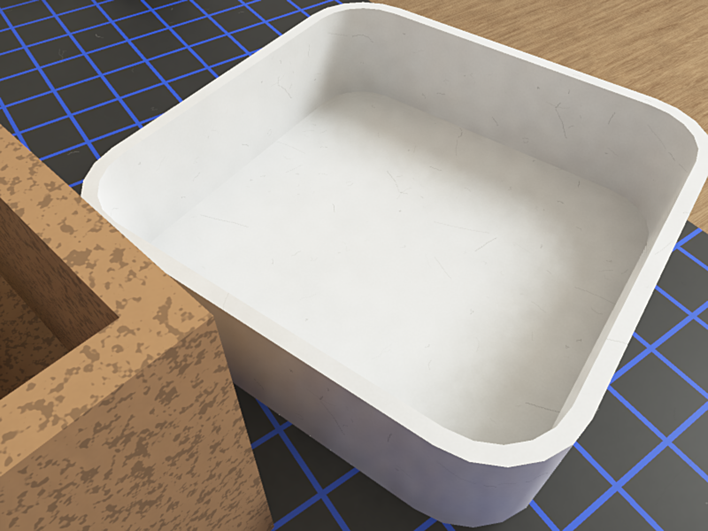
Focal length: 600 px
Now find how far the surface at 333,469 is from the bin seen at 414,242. Roughly 10.8 cm.
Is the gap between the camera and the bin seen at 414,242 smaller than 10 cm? No.
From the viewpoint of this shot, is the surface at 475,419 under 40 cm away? Yes.
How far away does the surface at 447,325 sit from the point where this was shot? Around 24.1 cm.
